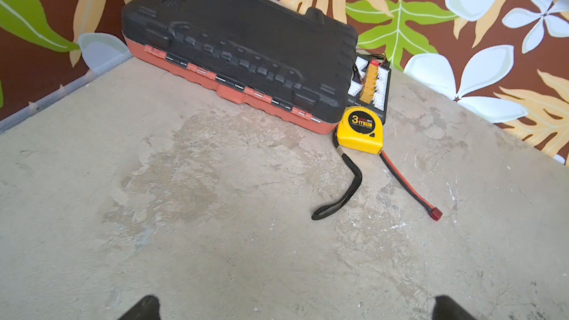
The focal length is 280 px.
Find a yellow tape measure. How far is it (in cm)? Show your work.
Location: (359, 133)
Edge pixels: (357, 150), (367, 109)
Size in the image = sqrt((367 - 357)^2 + (150 - 109)^2) = 42 px
Real size ≈ 5.5 cm
Distance = focal length * real size / size in the image = 280 * 5.5 / 42 = 36.7 cm
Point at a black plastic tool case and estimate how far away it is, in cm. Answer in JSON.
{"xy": [201, 21], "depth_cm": 31.4}
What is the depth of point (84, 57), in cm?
33.6
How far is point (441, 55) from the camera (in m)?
0.506
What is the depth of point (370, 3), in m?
0.503
